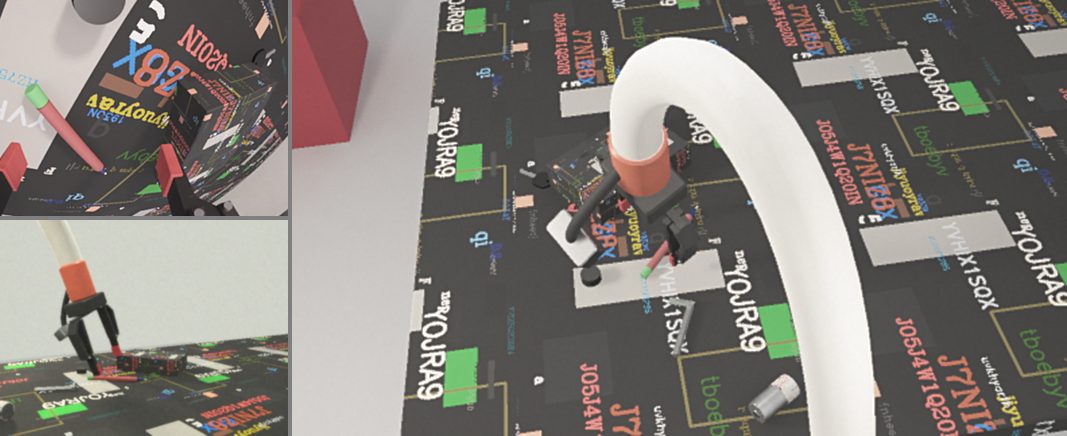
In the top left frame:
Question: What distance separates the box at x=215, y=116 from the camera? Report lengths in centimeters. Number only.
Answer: 12.6

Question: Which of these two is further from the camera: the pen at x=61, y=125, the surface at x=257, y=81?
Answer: surface at x=257, y=81

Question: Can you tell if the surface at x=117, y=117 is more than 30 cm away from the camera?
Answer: No

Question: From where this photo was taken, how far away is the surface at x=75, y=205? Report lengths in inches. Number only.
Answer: 9.4

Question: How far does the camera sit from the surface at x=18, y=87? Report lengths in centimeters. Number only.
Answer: 8.9

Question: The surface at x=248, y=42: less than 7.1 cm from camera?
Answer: No

